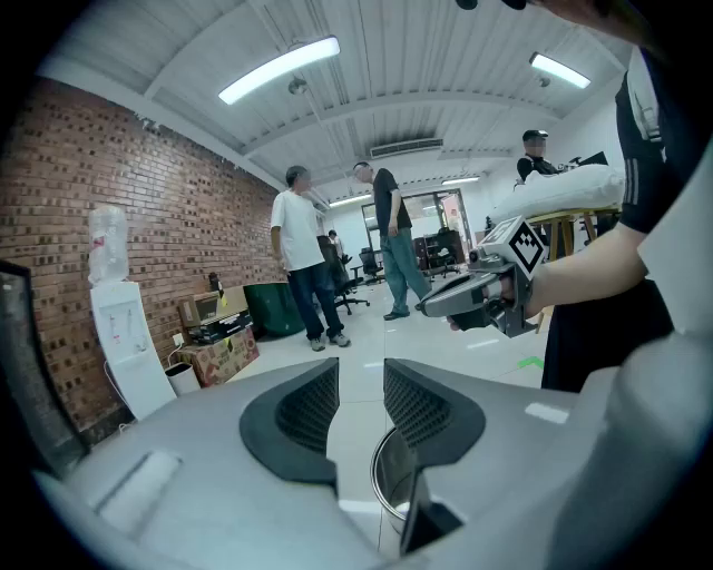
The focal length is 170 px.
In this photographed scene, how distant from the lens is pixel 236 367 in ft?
3.655

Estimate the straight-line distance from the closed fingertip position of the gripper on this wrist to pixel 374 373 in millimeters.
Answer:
987

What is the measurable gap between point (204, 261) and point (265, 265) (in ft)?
3.372

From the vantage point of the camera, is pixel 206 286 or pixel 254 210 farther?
pixel 254 210

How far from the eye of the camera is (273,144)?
2.064 meters

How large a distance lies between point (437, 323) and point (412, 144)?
3.192 metres

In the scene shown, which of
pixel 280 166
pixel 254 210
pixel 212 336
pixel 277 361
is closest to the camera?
pixel 212 336

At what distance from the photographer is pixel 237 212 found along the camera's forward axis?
74.59 inches

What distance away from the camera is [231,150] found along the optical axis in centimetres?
172.0

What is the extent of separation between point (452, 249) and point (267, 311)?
3.987m

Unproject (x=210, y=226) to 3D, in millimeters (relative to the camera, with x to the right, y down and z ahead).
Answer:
(-1647, -579, 1448)

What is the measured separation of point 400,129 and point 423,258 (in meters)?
3.014

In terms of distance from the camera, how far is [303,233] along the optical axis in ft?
4.363

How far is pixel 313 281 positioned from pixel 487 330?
4.796 ft

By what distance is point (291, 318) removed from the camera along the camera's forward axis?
1.861 m

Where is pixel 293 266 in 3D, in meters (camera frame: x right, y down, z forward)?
(-0.532, -0.100, 1.301)

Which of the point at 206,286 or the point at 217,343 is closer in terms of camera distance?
the point at 217,343

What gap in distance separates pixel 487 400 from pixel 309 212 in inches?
61.63

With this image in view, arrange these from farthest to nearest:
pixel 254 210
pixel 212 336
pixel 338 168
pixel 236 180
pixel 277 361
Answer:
pixel 338 168
pixel 254 210
pixel 236 180
pixel 277 361
pixel 212 336

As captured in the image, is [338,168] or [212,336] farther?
[338,168]

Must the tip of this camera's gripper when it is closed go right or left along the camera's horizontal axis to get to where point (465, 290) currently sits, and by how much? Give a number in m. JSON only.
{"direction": "right", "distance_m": 0.122}

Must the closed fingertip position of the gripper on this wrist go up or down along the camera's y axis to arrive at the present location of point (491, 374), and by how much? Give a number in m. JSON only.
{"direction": "down", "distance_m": 0.434}

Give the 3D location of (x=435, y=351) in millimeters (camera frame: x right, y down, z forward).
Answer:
(508, 489, 1028)

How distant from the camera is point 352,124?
2115 millimetres

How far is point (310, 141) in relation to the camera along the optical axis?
2.287 meters

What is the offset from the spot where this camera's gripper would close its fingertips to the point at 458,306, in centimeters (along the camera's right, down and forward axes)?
(11.5, -1.9, 8.1)

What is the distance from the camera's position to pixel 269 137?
74.60 inches
